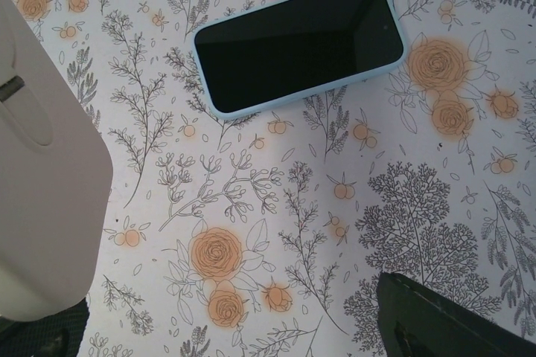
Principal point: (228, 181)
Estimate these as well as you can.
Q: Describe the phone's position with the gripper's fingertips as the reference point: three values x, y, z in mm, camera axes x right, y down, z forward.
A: (50, -133, 141)
